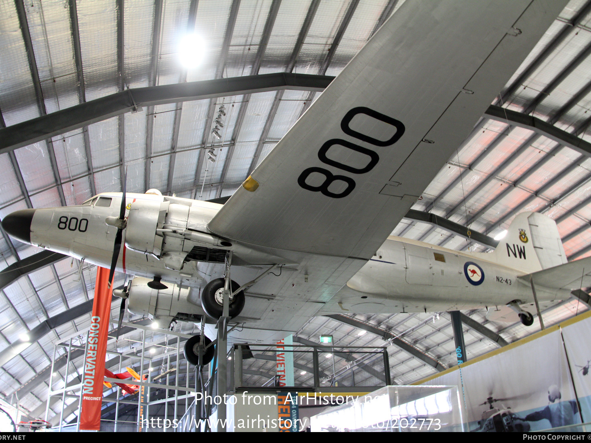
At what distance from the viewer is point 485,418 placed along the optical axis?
20.5 feet

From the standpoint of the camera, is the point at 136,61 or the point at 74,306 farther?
the point at 74,306

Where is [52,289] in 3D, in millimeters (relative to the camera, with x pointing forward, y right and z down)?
(21574, -12110, 3395)

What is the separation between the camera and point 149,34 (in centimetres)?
1204

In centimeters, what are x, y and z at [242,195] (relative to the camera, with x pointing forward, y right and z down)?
(747, -90, -45)

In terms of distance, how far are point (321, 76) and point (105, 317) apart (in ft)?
40.0

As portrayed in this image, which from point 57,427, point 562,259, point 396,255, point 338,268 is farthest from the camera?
point 57,427

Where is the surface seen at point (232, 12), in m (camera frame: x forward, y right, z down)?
(12.35, -1.79, -5.92)

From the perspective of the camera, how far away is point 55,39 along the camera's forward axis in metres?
10.9

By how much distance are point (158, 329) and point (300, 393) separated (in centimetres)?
1332

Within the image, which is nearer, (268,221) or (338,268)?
(268,221)

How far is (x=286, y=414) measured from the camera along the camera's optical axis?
33.8 ft

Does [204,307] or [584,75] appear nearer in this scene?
[204,307]

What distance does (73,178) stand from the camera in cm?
1586

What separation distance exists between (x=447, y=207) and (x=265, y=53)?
13764 mm

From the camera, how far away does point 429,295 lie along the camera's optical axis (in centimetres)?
1207

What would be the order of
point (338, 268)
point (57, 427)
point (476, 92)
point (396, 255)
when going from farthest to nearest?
1. point (57, 427)
2. point (396, 255)
3. point (338, 268)
4. point (476, 92)

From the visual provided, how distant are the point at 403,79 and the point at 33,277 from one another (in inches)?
784

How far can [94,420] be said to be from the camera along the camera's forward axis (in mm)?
15564

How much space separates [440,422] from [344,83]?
4741mm

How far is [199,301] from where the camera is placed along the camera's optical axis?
461 inches

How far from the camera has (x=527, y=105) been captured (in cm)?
1726

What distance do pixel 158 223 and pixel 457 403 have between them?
6.02 m
